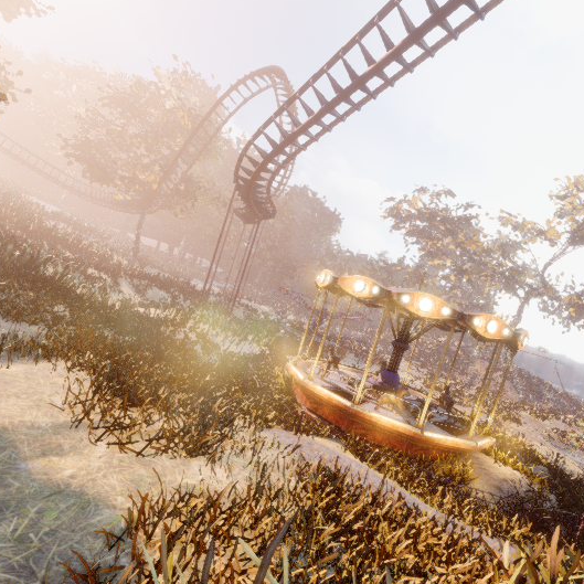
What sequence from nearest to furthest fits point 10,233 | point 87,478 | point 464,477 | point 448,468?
point 87,478 < point 464,477 < point 448,468 < point 10,233

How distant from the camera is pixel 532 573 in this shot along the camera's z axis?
410 cm

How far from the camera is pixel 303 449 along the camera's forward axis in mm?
7662

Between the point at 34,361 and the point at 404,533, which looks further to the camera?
the point at 34,361

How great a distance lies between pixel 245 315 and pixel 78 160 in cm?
2155

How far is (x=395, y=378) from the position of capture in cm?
1331

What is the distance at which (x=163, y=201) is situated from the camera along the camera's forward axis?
126 feet

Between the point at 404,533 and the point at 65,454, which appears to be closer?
the point at 65,454

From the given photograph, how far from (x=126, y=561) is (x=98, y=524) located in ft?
1.75

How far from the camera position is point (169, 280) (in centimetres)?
3486

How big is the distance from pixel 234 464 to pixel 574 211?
6818cm

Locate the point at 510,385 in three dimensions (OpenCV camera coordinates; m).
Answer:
(30.31, 13.11, 47.10)

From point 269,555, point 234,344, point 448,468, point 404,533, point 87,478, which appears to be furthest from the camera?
point 234,344

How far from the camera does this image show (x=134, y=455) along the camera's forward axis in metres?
4.76

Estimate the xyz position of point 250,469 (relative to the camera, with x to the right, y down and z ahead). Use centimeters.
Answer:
(-64, 276, 535)

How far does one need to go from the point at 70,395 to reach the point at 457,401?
2506cm

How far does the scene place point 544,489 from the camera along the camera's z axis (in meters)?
9.91

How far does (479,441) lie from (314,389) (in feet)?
17.7

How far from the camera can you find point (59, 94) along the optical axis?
217ft

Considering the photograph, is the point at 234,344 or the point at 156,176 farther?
the point at 156,176

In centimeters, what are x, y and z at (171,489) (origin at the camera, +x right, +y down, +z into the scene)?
(-147, 244, 427)

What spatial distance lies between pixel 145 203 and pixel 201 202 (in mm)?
6669

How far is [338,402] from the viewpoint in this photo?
10439 millimetres
